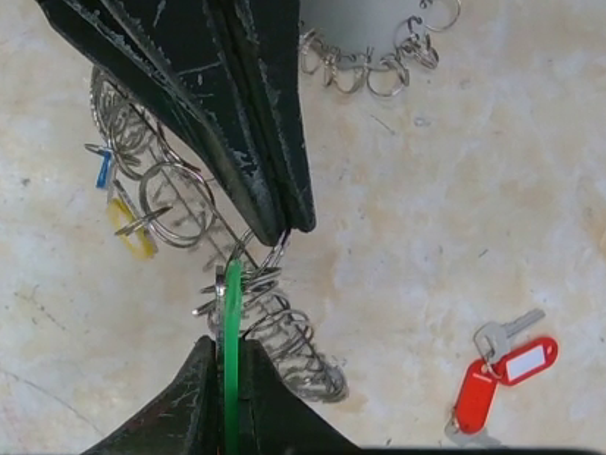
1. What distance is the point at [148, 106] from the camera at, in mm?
138 millimetres
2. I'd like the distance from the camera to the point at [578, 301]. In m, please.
0.397 metres
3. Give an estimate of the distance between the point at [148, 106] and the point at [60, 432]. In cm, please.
23.2 centimetres
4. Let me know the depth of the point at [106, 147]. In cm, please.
30.6 centimetres
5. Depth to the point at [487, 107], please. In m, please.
0.376 metres
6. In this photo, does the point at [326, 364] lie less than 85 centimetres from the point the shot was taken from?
yes
